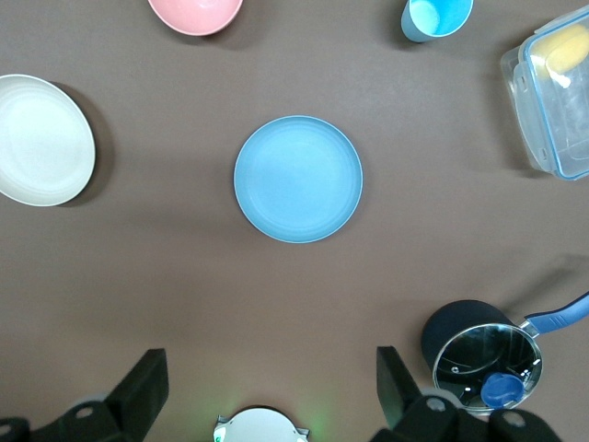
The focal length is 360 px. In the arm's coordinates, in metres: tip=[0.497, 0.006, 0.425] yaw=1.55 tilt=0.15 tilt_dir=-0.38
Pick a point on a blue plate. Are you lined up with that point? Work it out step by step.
Blue plate: at (298, 178)
Going straight down, the gripper lands at: (301, 191)
Gap right in the image ≈ -0.004 m
Gap up in the image ≈ 0.022 m
Image right, in the arm's axes = (cos(yaw), sin(yaw)) = (cos(1.55), sin(1.55)) = (0.021, 1.000)
Image up, in the arm's axes = (-sin(yaw), cos(yaw)) = (-1.000, 0.021)
Move = gap right × image right + gap up × image up = -0.004 × (0.021, 1.000) + 0.022 × (-1.000, 0.021) = (-0.022, -0.004) m
Goal = tip + move = (0.497, 0.006) + (-0.022, -0.004) = (0.475, 0.002) m
Distance to move = √((-0.022)² + (-0.004)²) = 0.022 m
Lined up (within 0.02 m)? 0.022 ≥ 0.02, so no
